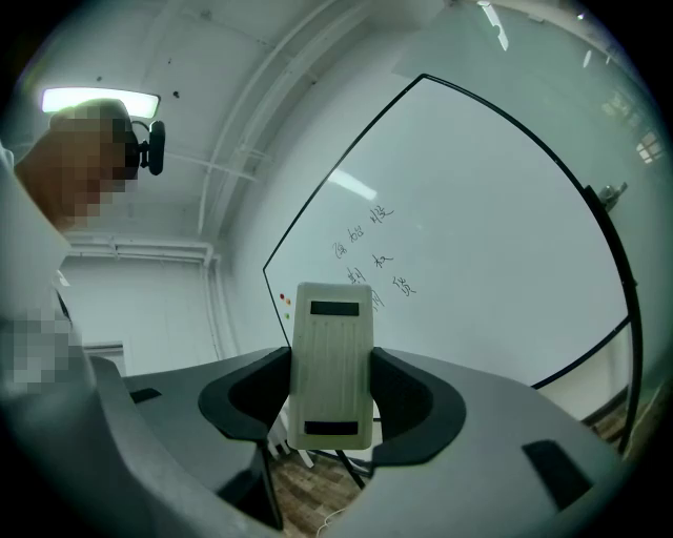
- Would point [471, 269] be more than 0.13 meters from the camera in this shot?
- yes
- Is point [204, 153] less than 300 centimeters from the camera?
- yes
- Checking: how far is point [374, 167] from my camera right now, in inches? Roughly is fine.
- 17 inches
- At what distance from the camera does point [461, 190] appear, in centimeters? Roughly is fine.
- 29 centimeters
